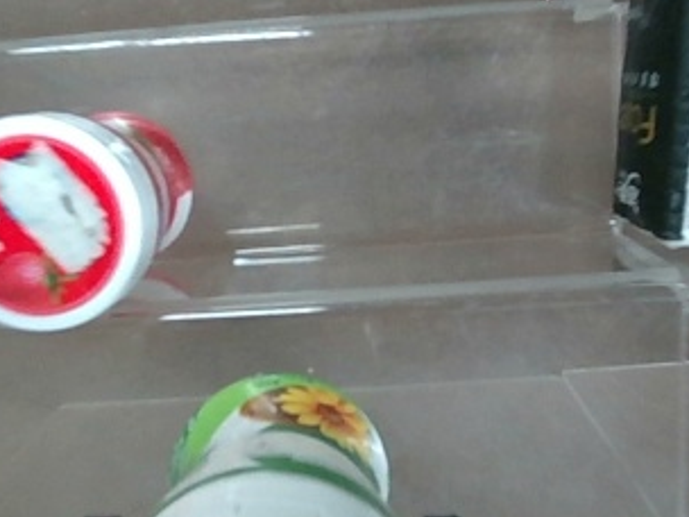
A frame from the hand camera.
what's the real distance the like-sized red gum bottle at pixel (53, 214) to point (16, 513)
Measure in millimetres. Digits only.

104

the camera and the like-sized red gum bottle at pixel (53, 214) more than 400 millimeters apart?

no

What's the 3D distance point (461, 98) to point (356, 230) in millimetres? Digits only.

72

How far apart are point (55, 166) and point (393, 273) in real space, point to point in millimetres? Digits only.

170

